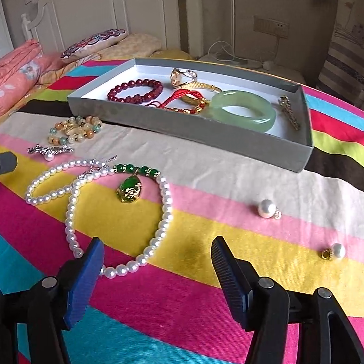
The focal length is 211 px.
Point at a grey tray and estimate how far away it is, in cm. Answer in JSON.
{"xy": [190, 127], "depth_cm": 18.9}
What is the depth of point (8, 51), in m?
1.42
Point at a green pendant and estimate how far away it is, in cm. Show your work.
Position in the image: (130, 189)
Opposite edges: (119, 199), (140, 181)
Apparent span = sqrt((140 - 119)**2 + (199 - 181)**2) = 28 px
Physical span ~ 2.2 cm
Distance = focal length * physical span / apparent span = 211 * 2.2 / 28 = 16.6 cm
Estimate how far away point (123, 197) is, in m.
0.16
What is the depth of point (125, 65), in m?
0.32
